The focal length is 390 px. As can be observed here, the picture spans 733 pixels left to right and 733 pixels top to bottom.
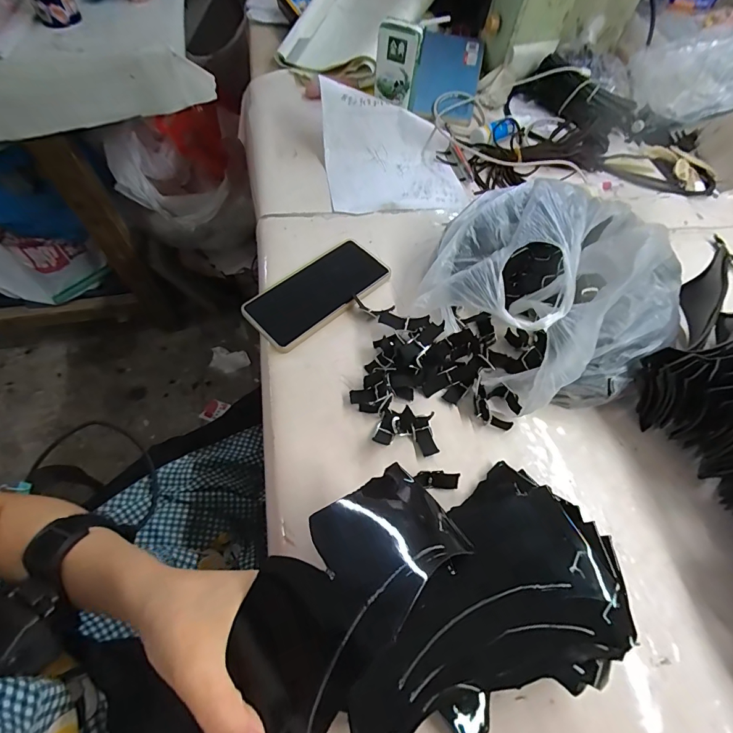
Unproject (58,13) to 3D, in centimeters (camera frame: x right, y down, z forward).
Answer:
(-53.1, -60.9, 66.8)

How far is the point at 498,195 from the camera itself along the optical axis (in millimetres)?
418

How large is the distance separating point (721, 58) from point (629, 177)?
253 mm

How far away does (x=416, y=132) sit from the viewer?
1.857 ft

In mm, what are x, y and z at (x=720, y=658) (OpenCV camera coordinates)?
(269, 222, 294)

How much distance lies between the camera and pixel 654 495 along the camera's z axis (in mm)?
350

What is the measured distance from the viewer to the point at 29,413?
1078 millimetres

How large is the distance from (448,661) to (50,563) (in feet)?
0.874

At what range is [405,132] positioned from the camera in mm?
566

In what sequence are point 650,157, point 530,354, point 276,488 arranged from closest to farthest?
1. point 276,488
2. point 530,354
3. point 650,157

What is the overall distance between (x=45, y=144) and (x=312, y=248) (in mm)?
670

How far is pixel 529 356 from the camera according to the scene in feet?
1.259

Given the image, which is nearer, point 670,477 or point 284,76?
point 670,477

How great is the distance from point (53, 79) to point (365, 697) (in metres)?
0.897

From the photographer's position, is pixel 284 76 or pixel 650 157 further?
pixel 284 76

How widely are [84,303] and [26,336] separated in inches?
9.50

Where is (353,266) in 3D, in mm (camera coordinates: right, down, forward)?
(-15, -116, 448)

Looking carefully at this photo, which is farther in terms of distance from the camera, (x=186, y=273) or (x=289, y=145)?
(x=186, y=273)

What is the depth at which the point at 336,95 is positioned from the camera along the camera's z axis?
20.48 inches

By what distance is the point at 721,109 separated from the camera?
0.589 m

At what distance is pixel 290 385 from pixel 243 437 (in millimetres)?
150

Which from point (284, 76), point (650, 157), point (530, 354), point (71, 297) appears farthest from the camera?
point (71, 297)

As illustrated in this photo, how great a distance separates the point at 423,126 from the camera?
56.4 cm
